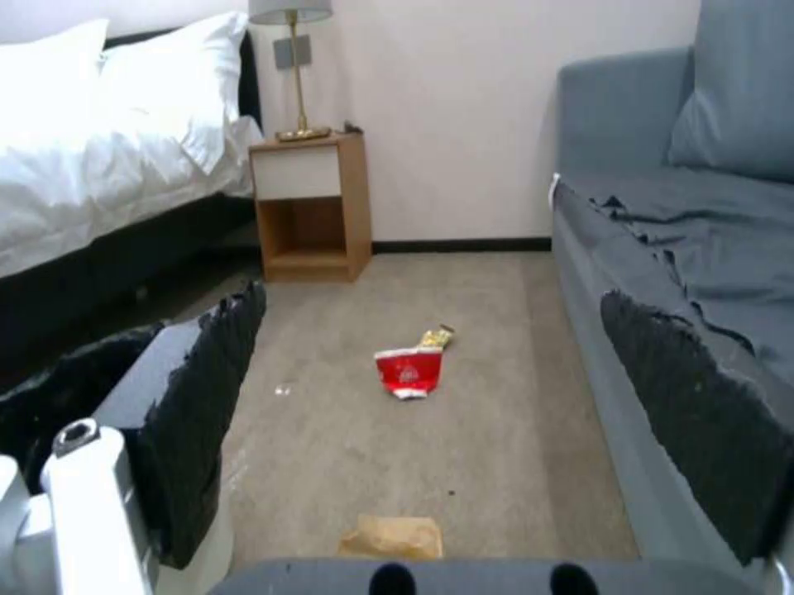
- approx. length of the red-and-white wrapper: 154mm
